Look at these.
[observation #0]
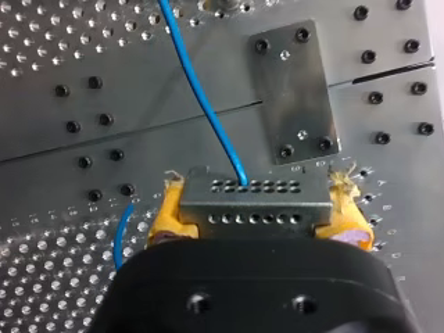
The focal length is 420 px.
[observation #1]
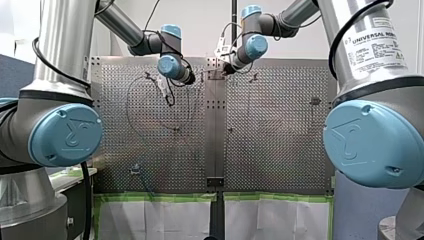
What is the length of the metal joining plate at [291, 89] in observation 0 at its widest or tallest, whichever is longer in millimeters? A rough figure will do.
103 millimeters

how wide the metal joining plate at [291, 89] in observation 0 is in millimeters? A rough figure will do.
52 millimeters

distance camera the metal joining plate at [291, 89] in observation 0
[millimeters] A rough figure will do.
326 millimeters

